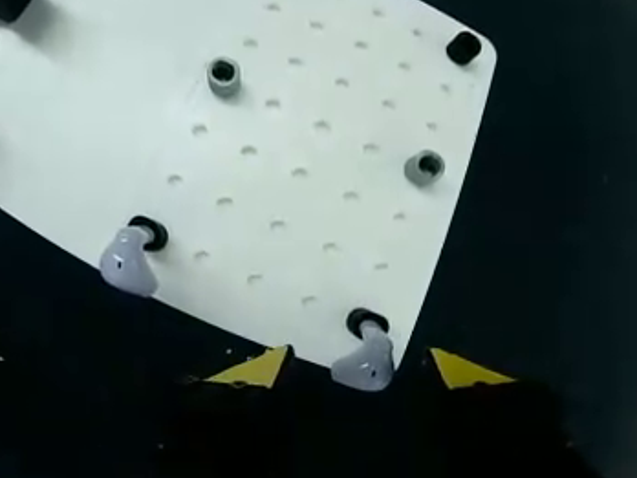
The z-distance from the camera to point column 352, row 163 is 138 millimetres.
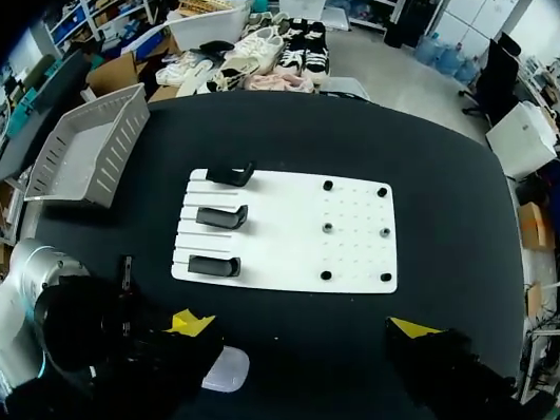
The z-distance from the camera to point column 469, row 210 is 300 millimetres.
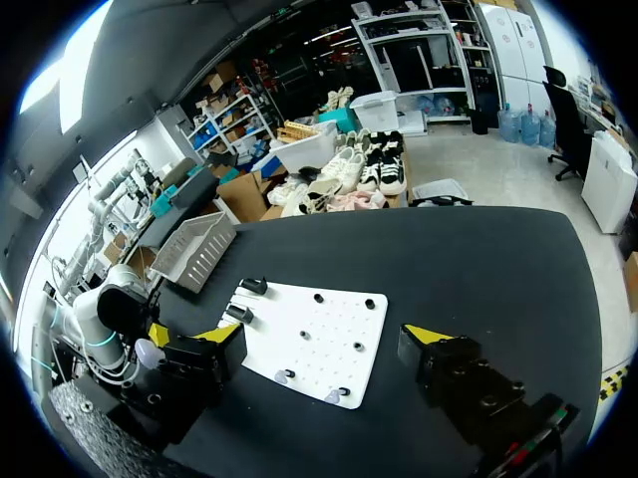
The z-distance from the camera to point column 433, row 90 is 1785 millimetres.
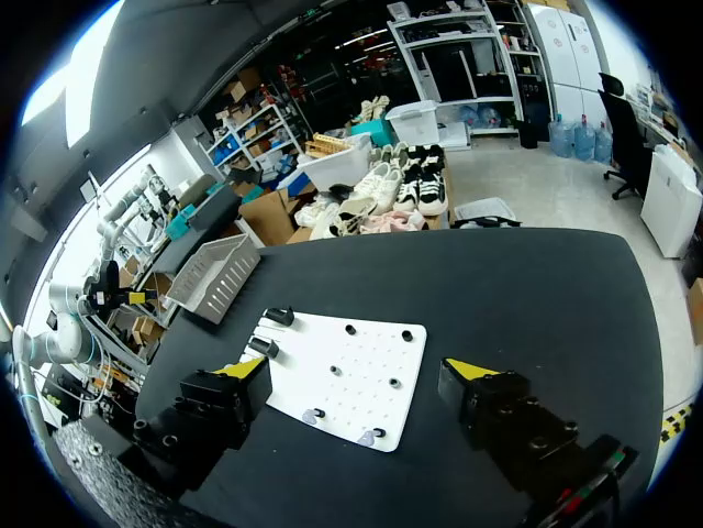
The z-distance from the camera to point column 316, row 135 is 1231 millimetres.
